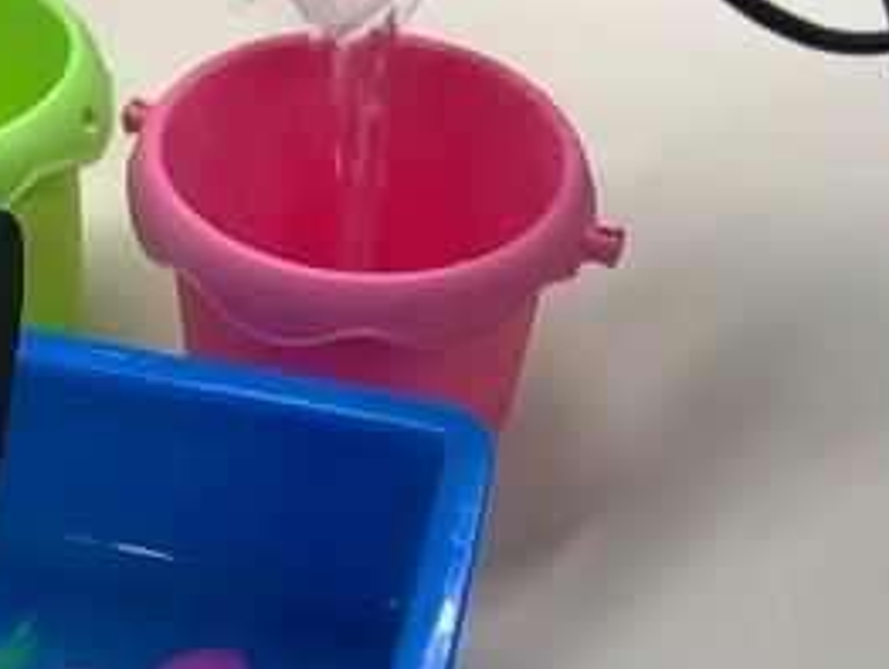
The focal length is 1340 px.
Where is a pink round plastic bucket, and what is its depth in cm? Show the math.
Pixel: (266, 280)
Edge pixels: (132, 154), (584, 262)
Span in pixels = sqrt((584 - 132)^2 + (262 - 154)^2) = 465 px
Real span ≈ 10.3 cm
Distance = focal length * real span / span in pixels = 1340 * 10.3 / 465 = 29.7 cm
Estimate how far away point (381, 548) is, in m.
0.276
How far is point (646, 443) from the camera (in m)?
0.361
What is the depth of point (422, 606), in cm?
22.3
